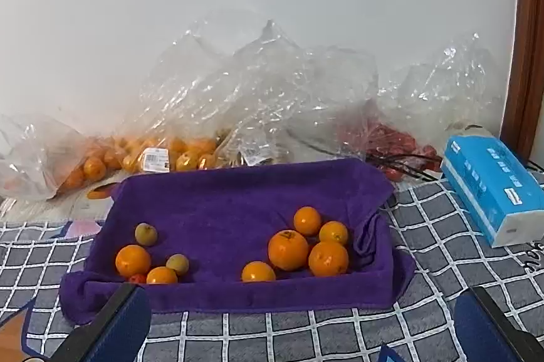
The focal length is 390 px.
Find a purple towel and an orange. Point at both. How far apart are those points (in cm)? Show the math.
Purple towel: pixel (220, 219), depth ≈ 48.0 cm
Orange: pixel (287, 247), depth ≈ 39.2 cm
Offset in the image plane ≈ 9.0 cm
Depth offset = 48.0 − 39.2 = 8.8 cm
Straight-line distance = √(offset in the image plane² + depth offset²) = √(9.0² + 8.8²) = 12.6 cm
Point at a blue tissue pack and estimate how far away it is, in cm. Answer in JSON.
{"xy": [506, 202], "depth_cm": 38.5}
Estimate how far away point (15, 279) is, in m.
0.40
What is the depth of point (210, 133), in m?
0.58
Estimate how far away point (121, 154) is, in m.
0.59
